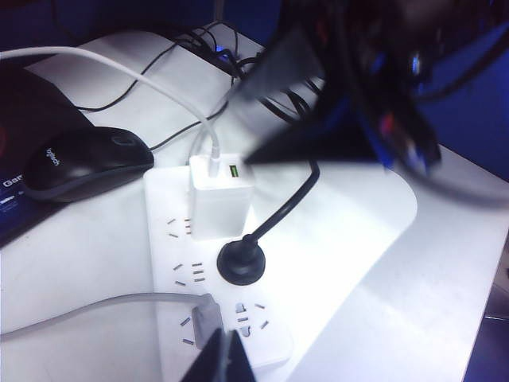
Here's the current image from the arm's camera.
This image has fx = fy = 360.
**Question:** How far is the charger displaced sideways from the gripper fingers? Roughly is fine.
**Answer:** Left by 22 mm.

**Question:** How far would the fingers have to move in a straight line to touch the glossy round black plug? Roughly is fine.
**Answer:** About 177 mm.

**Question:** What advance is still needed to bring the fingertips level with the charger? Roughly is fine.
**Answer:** About 158 mm.

